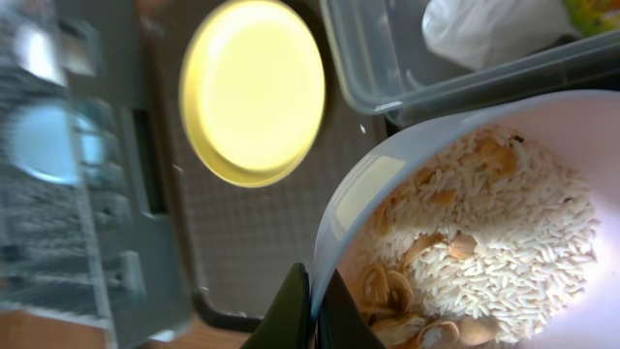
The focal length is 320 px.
### Is the point at (x=593, y=293) set back farther from the camera than the point at (x=198, y=197)?
no

### Which of the point at (x=477, y=298) and the point at (x=92, y=96) is at the front, depth-wise?
the point at (x=477, y=298)

### What is the depth value of the point at (x=321, y=269)?
79 millimeters

### Measure how much further back the point at (x=218, y=205) is relative to the point at (x=565, y=258).
251 millimeters

